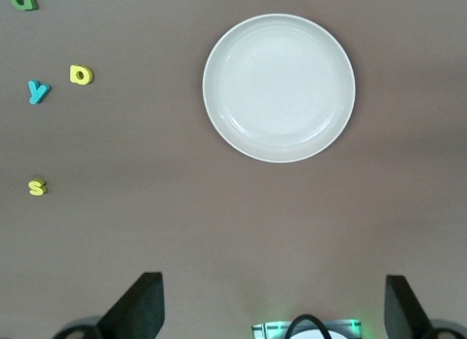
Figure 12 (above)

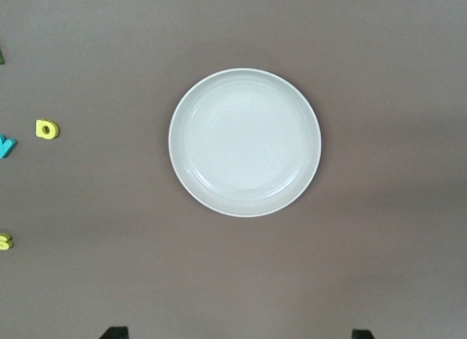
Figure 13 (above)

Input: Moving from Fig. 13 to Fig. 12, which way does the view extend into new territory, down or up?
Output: Down
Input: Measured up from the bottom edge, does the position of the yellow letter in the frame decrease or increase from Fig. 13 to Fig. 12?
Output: Increase
